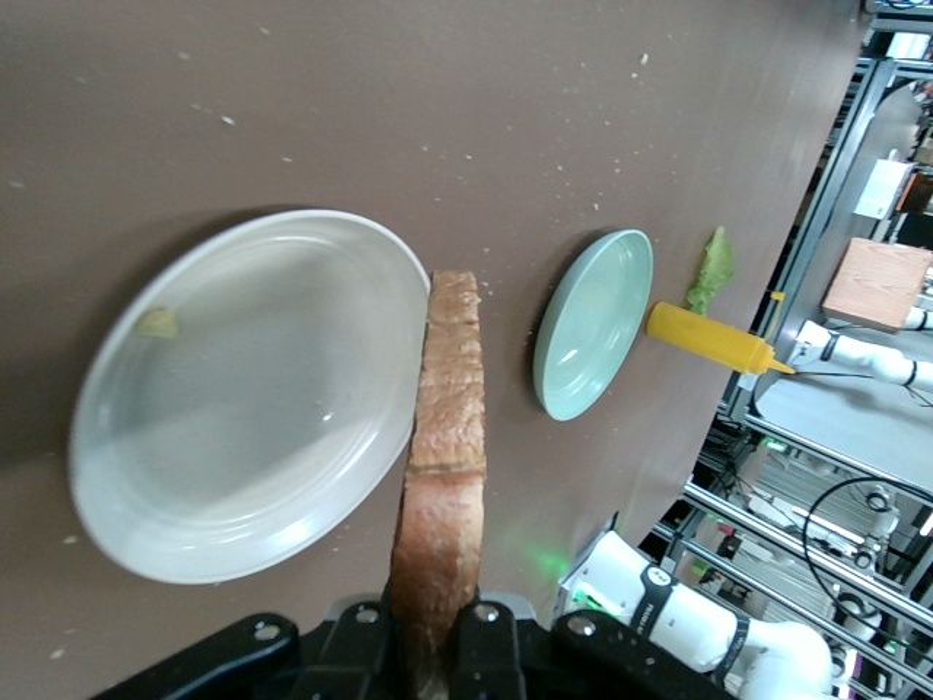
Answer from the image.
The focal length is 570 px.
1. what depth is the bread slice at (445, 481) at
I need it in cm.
That's 12.4 centimeters.
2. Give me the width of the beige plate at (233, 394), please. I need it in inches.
Looks like 7.9 inches.
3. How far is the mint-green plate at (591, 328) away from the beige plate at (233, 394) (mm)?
The distance is about 408 millimeters.
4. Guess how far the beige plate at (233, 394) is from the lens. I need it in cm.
It's roughly 27.2 centimeters from the lens.
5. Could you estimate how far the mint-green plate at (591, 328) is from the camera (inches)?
Estimated at 23.6 inches.
